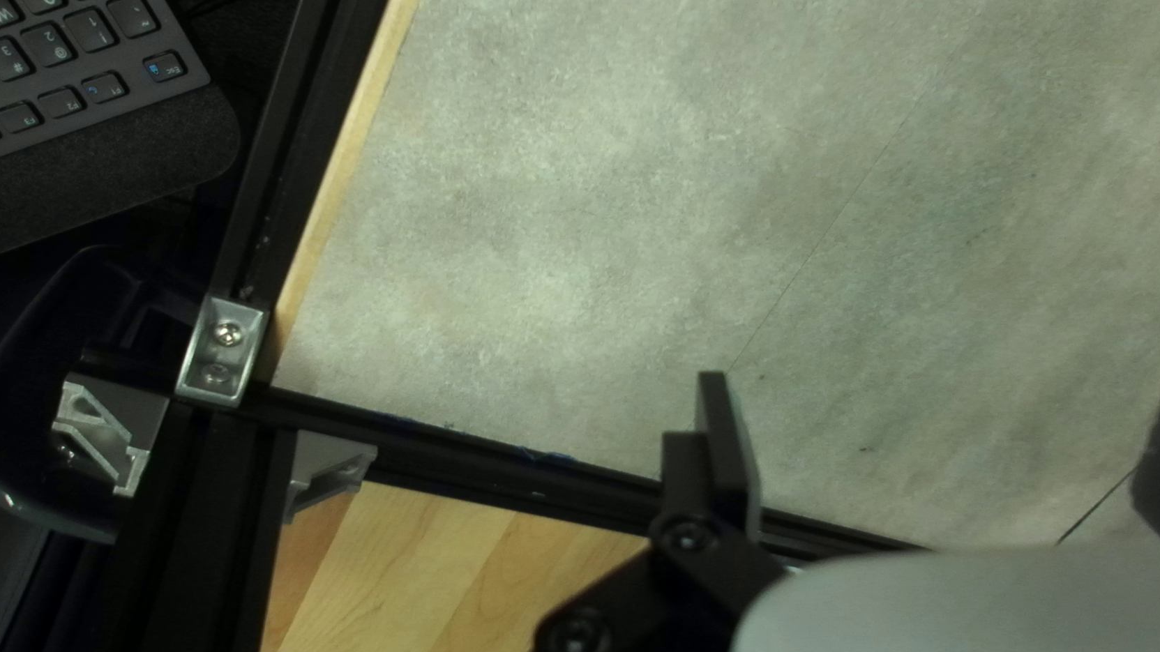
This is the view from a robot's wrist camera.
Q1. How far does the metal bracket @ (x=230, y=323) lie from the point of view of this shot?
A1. 9.8in

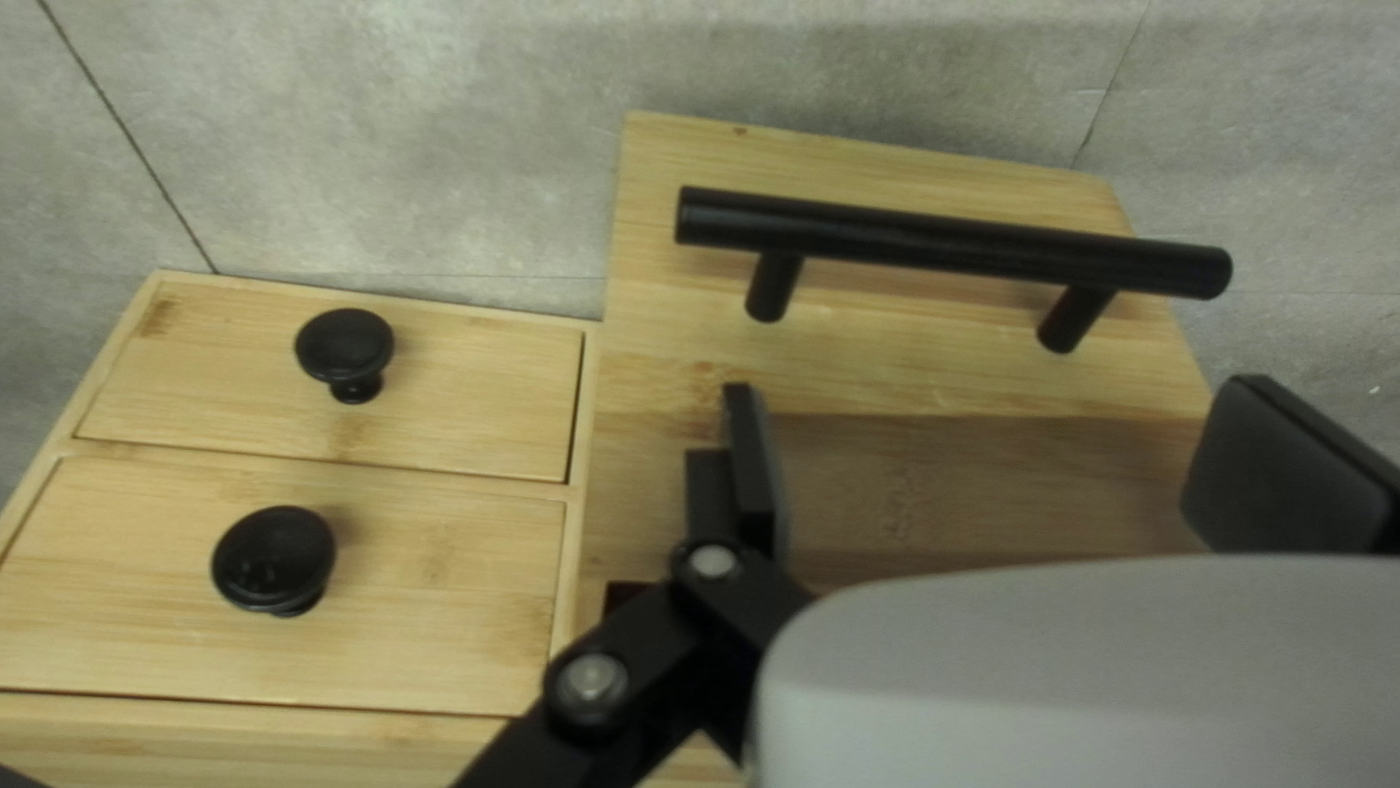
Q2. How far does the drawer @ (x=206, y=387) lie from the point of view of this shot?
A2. 10.2in

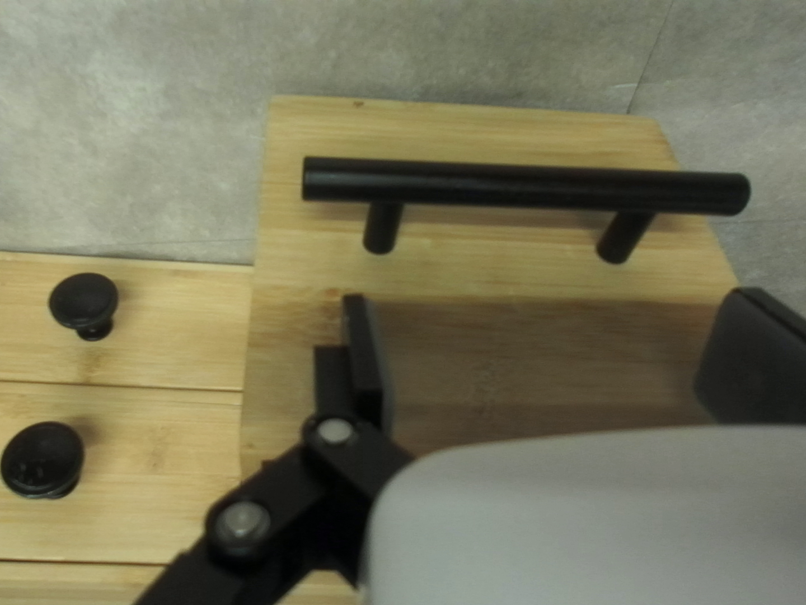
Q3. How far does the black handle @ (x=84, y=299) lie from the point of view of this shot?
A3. 10.9in

